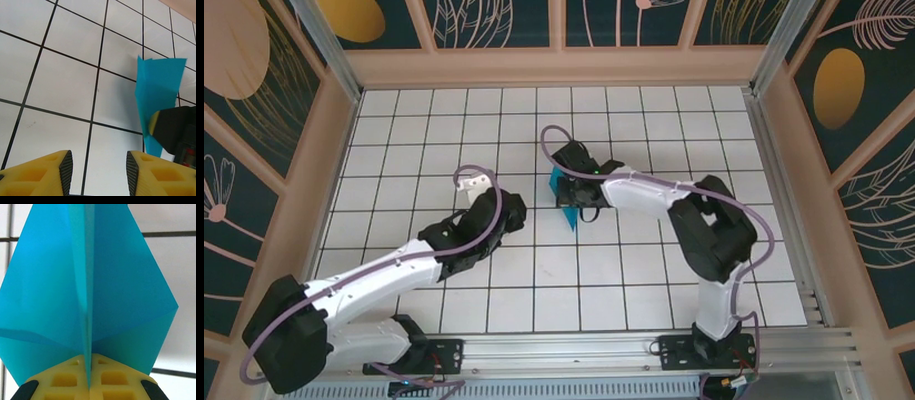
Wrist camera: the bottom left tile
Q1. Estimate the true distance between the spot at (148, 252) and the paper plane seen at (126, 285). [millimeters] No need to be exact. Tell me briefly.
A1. I get 22 millimeters.

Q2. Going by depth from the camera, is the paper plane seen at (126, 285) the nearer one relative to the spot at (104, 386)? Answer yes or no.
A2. No

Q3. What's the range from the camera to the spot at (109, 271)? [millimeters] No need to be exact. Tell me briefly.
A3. 83 millimeters or so.

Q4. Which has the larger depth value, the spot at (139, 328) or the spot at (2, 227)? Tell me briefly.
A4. That would be the spot at (2, 227).

